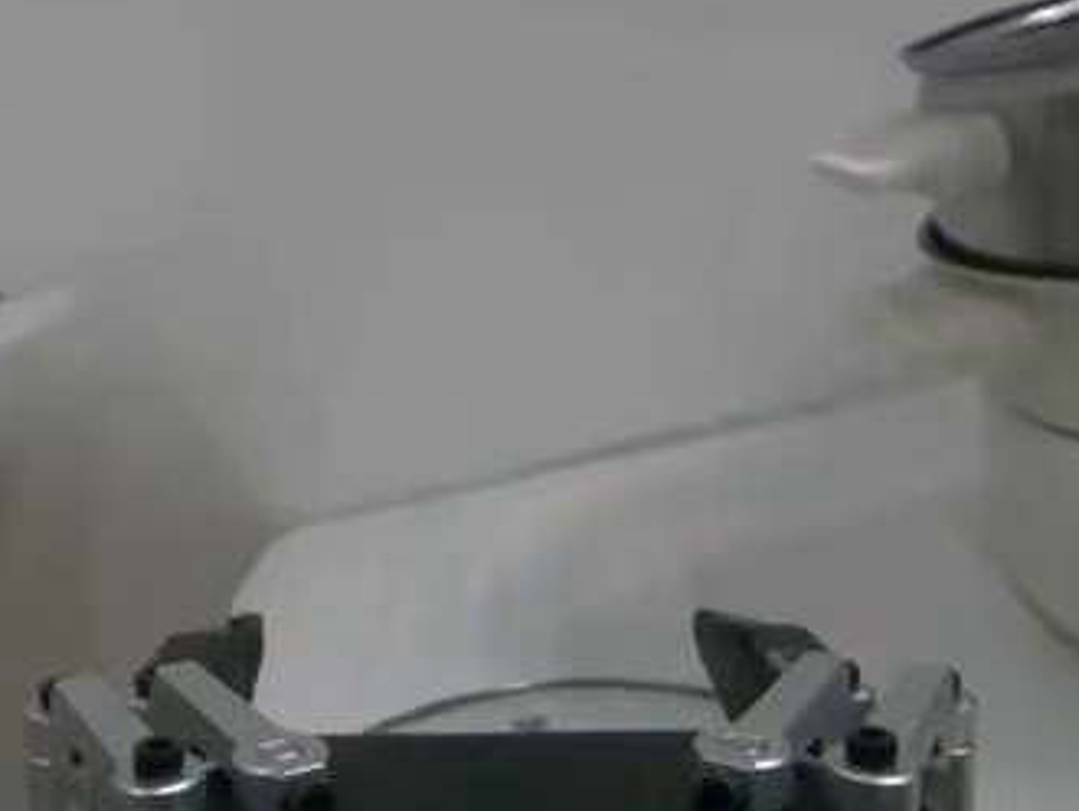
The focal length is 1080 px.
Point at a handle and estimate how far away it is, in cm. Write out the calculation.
Position in the image: (926, 155)
Endpoints: (819, 156), (1008, 156)
Size in pixels = 1008 - 819 = 189 px
Actual size ~ 6.3 cm
Depth = focal length * actual size / size in pixels = 1080 * 6.3 / 189 = 36.0 cm
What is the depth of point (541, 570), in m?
0.576
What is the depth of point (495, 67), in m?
0.665
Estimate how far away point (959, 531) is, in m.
0.489
